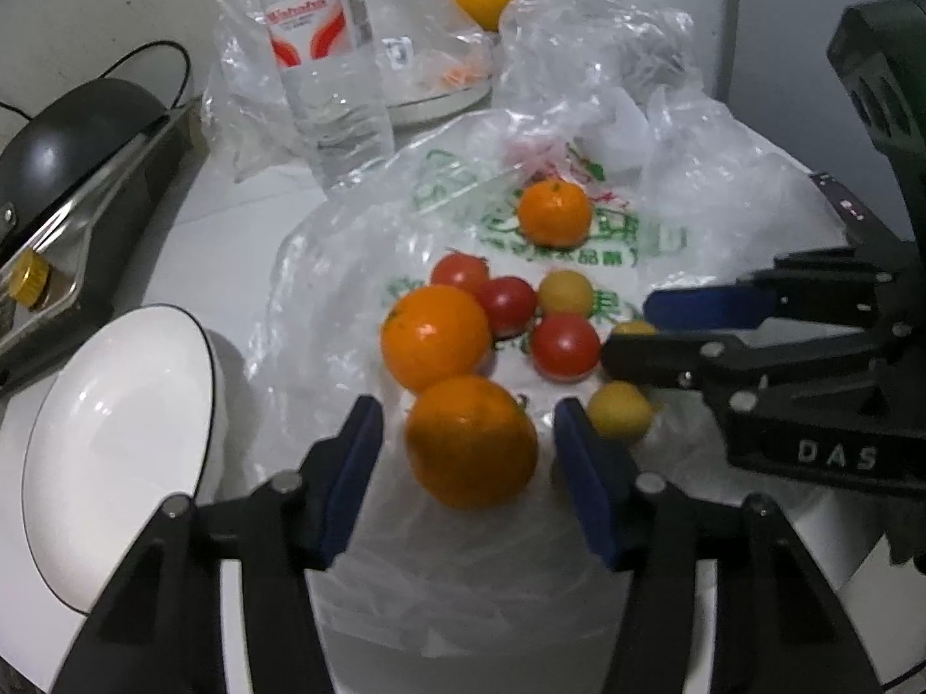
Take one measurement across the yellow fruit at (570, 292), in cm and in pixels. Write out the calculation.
True size ~ 2.5 cm
Edge pixels: (538, 290), (593, 294)
Size in the image = sqrt((593 - 538)**2 + (294 - 290)**2) = 55 px
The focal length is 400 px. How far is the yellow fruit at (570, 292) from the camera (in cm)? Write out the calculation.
Depth = focal length * true size / size in the image = 400 * 2.5 / 55 = 18.2 cm
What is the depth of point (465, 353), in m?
0.14
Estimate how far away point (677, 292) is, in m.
0.15
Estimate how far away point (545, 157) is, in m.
0.22
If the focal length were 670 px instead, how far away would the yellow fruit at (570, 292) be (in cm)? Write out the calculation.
Depth = focal length * true size / size in the image = 670 * 2.5 / 55 = 30.5 cm
